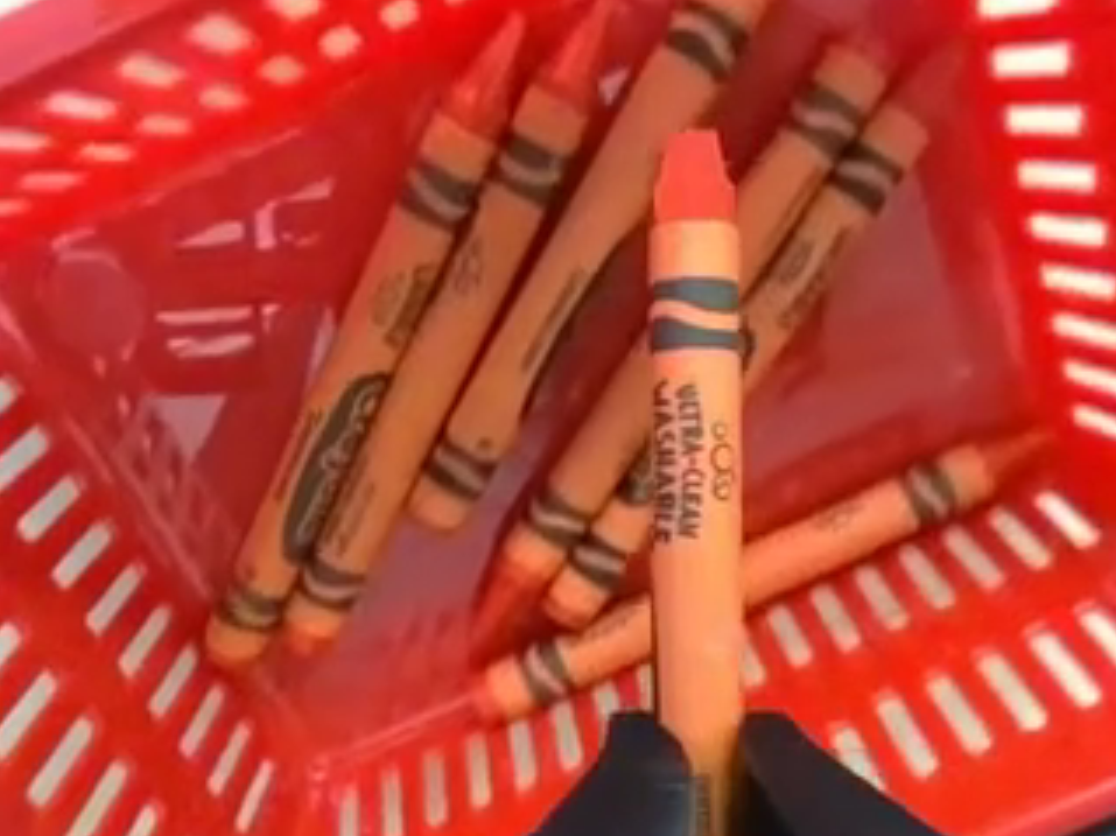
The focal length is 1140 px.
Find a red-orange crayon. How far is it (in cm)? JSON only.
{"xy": [540, 148], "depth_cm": 14.0}
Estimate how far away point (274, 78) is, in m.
0.130
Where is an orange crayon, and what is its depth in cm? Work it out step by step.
Pixel: (393, 292)
Opposite edges: (223, 663), (518, 17)
Apparent size = sqrt((518 - 223)^2 + (663 - 17)^2) = 710 px
Real size ≈ 9.4 cm
Distance = focal length * real size / apparent size = 1140 * 9.4 / 710 = 15.1 cm
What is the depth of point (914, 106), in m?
0.146
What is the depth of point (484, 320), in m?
0.147
